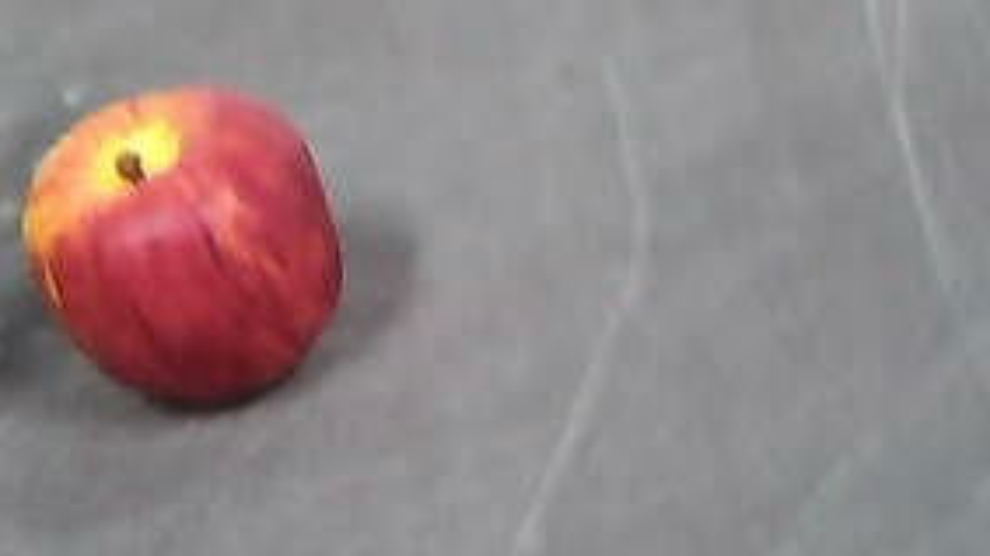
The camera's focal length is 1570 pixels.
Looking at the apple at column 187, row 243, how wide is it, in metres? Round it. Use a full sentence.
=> A grasp on the apple at column 187, row 243 requires a jaw opening of about 0.07 metres.
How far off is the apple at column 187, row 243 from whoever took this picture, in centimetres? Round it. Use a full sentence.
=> The apple at column 187, row 243 lies at roughly 35 centimetres from the camera.
